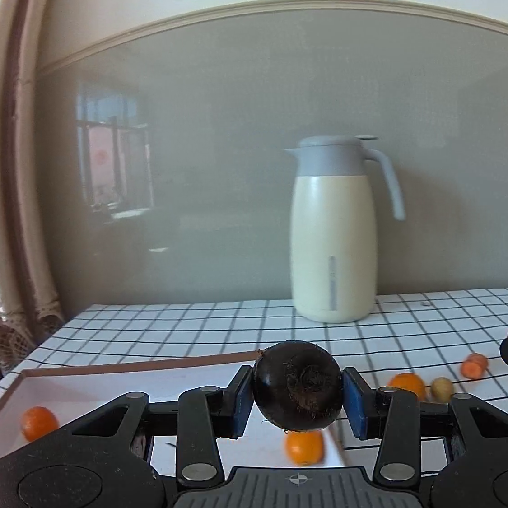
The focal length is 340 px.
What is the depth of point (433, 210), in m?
0.569
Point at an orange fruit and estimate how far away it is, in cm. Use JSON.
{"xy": [39, 420], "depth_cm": 23.6}
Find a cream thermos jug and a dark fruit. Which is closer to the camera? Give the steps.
Cream thermos jug: at (333, 206), depth ≈ 44.6 cm
Dark fruit: at (297, 377), depth ≈ 13.1 cm
Comparison: 13.1 < 44.6
Answer: dark fruit
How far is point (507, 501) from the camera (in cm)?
4.5
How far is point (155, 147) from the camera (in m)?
0.539
